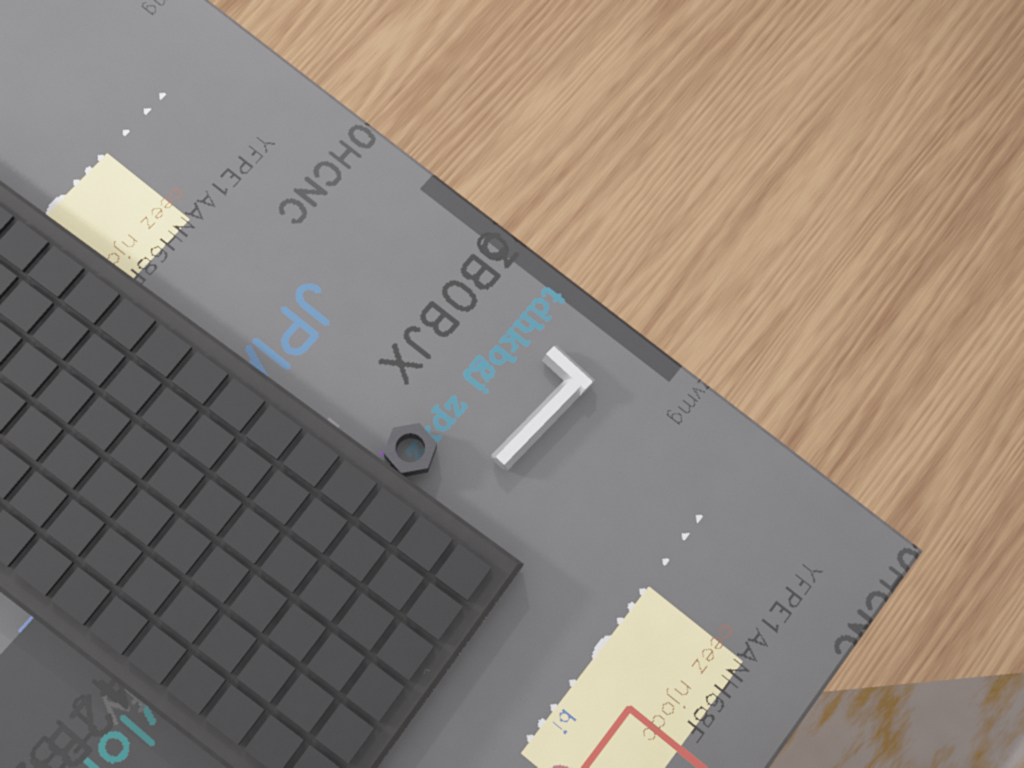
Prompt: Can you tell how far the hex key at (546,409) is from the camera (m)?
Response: Its depth is about 0.541 metres.

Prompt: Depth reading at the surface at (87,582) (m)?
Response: The surface at (87,582) sits about 0.504 metres away.

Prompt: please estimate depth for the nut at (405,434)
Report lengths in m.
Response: Depth: 0.534 metres.

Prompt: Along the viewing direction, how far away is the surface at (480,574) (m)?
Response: Around 0.513 metres.

